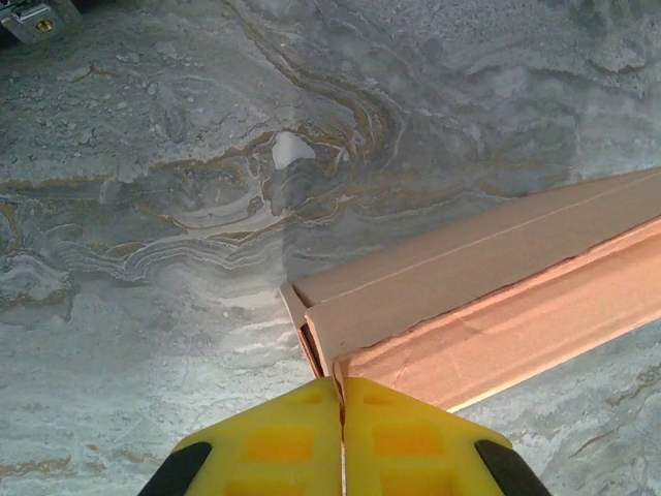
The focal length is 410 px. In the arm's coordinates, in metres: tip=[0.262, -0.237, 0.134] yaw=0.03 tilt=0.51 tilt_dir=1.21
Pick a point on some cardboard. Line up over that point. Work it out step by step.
Cardboard: pixel (458, 312)
Where the gripper would land: (294, 320)
Error right in the image ≈ 0.035 m
Error up in the image ≈ 0.018 m
Image right, in the arm's axes = (cos(yaw), sin(yaw)) = (cos(0.03), sin(0.03)) = (1.000, 0.030)
Image up, in the arm's axes = (-sin(yaw), cos(yaw)) = (-0.030, 1.000)
Move = error right × image right + error up × image up = 0.035 × (1.000, 0.030) + 0.018 × (-0.030, 1.000) = (0.034, 0.019) m
Goal = tip + move = (0.262, -0.237) + (0.034, 0.019) = (0.296, -0.218) m
Length of the move = √(0.034² + 0.019²) = 0.039 m
Lined up before moving (within 0.02 m)? 0.039 ≥ 0.02, so no
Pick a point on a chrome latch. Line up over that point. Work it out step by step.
Chrome latch: pixel (33, 21)
Where the gripper would land: (294, 320)
Error right in the image ≈ -0.105 m
Error up in the image ≈ 0.126 m
Image right, in the arm's axes = (cos(yaw), sin(yaw)) = (cos(0.03), sin(0.03)) = (1.000, 0.030)
Image up, in the arm's axes = (-sin(yaw), cos(yaw)) = (-0.030, 1.000)
Move = error right × image right + error up × image up = -0.105 × (1.000, 0.030) + 0.126 × (-0.030, 1.000) = (-0.109, 0.123) m
Goal = tip + move = (0.262, -0.237) + (-0.109, 0.123) = (0.153, -0.114) m
Length of the move = √((-0.109)² + 0.123²) = 0.164 m
Lined up before moving (within 0.02 m)? 0.164 ≥ 0.02, so no
